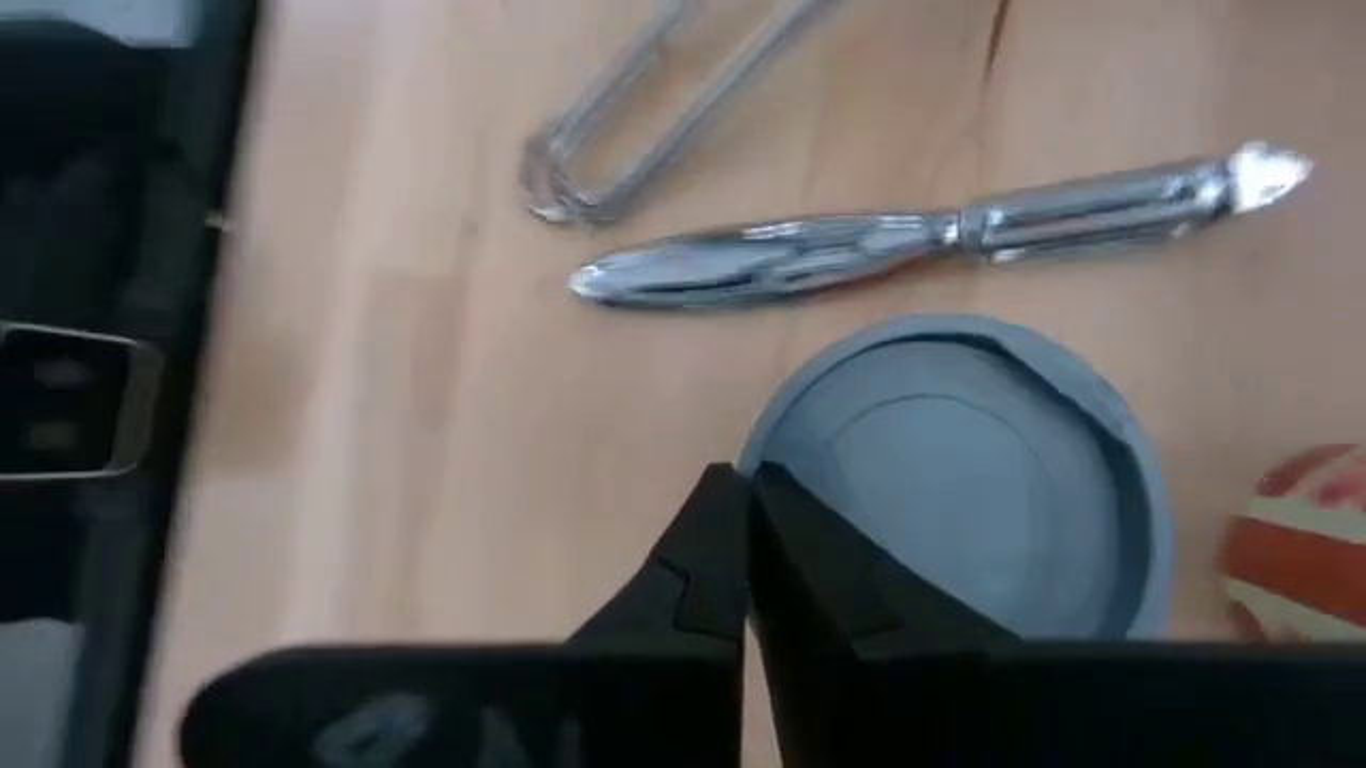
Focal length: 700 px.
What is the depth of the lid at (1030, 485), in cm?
10.9
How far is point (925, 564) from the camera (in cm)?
11.4
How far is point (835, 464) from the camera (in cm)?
11.6
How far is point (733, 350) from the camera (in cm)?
18.6
